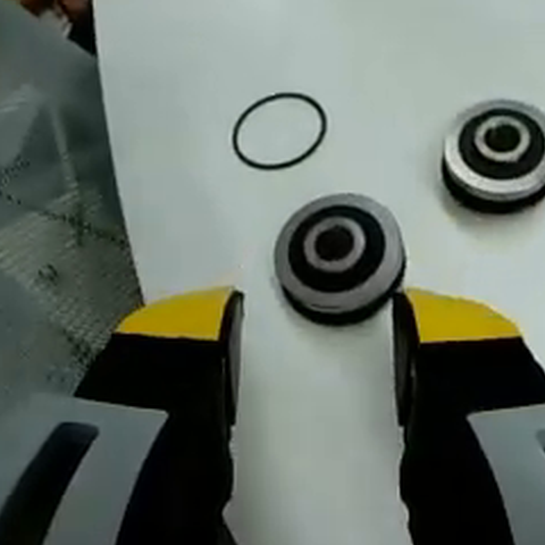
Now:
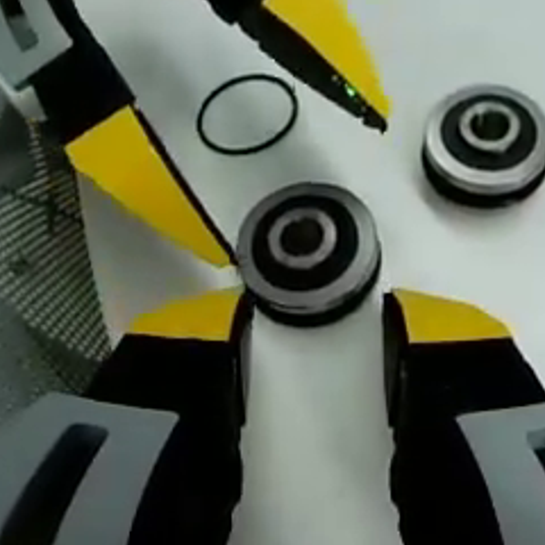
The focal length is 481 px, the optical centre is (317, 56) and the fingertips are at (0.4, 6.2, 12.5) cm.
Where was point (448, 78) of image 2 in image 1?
[464, 93]
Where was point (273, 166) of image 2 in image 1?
[305, 179]
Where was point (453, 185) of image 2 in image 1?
[469, 193]
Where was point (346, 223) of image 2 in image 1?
[374, 231]
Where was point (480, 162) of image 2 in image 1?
[494, 172]
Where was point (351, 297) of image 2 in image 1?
[378, 298]
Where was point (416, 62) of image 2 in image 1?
[433, 76]
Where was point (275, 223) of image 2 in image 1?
[310, 231]
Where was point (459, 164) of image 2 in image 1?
[475, 174]
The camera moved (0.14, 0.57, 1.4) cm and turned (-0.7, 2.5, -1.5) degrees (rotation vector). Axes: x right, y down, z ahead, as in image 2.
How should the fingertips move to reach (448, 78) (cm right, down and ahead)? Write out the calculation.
Match in image 1: (464, 93)
Lens distortion: too large to triangulate
Estimated depth: about 19.0 cm
Right of the camera = (x - centre x) * depth / focal length = (448 - 317) * 19.0 / 481 = 5.2 cm
Down from the camera = (y - centre y) * depth / focal length = (78 - 56) * 19.0 / 481 = 0.9 cm
Offset = (right, down, depth) - fingertips = (5.2, 0.9, 19.0) - (0.4, 6.2, 12.5) = (4.8, -5.3, 6.5) cm
Would closing now pinch that exact spot? no
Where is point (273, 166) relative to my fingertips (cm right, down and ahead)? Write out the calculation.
Match in image 1: (305, 179)
Lens distortion: small
With the camera's turn undone = (305, 179) rotated by (0.7, -2.5, 1.5) degrees = (281, 172)
Disparity in x = 281 - 273 = 8 px, too small to triangulate
Estimated depth: about 17.4 cm
Right of the camera = (x - centre x) * depth / focal length = (273 - 317) * 17.4 / 481 = -1.6 cm
Down from the camera = (y - centre y) * depth / focal length = (166 - 56) * 17.4 / 481 = 4.0 cm
Offset = (right, down, depth) - fingertips = (-1.6, 4.0, 17.4) - (0.4, 6.2, 12.5) = (-2.0, -2.2, 4.9) cm
Would closing now pinch that exact spot? no
